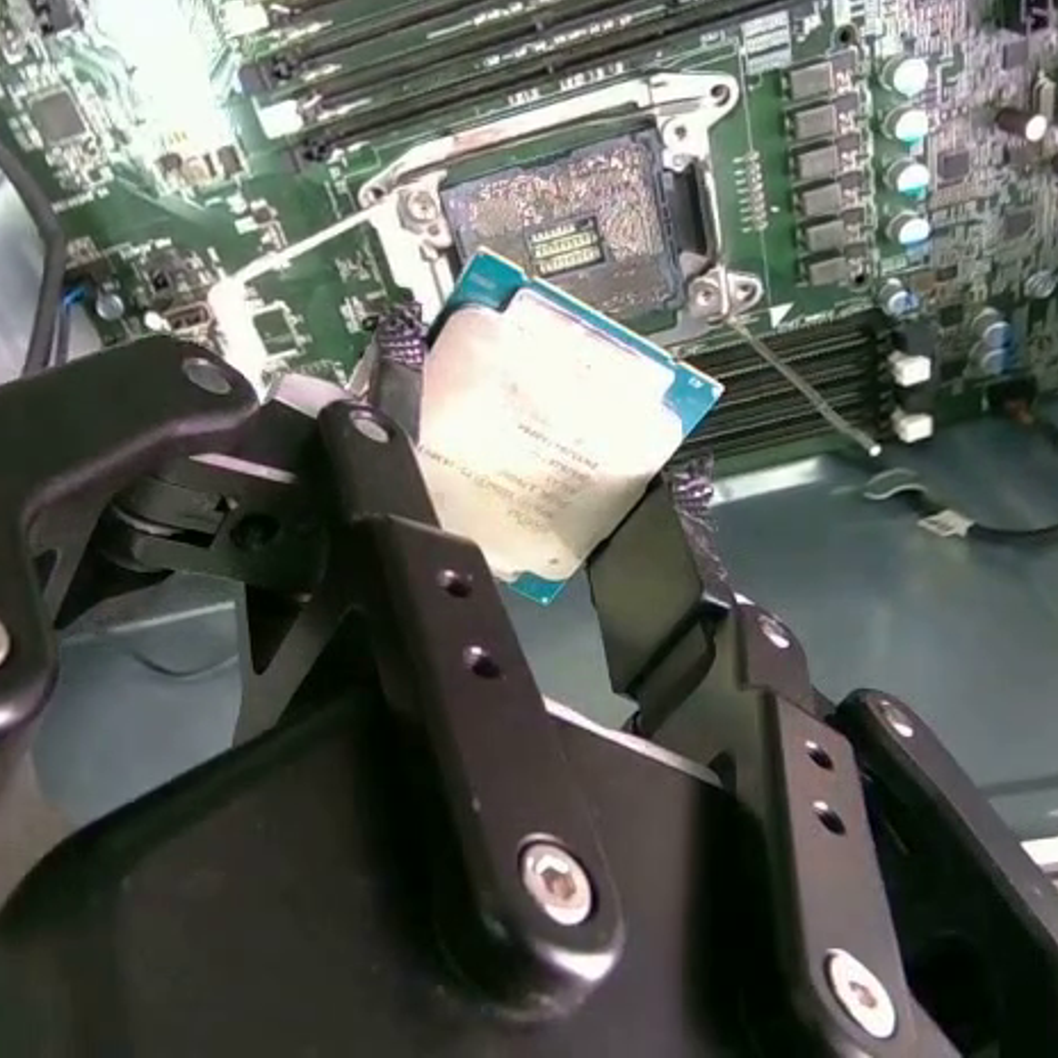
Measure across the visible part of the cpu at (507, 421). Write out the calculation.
True span ≈ 4.2 cm
Opposite edges: (423, 372), (639, 499)
Span in the image = √((639 - 423)² + (499 - 372)²) = 251 px
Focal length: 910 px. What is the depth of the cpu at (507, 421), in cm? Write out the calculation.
Distance from the camera = focal length · true span / span in the image = 910 · 4.2 / 251 = 15.2 cm
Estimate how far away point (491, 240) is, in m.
0.251
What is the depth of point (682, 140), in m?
0.233
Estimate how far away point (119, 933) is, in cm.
5.3
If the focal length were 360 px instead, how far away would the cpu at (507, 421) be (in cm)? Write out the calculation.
Distance from the camera = focal length · true span / span in the image = 360 · 4.2 / 251 = 6.0 cm
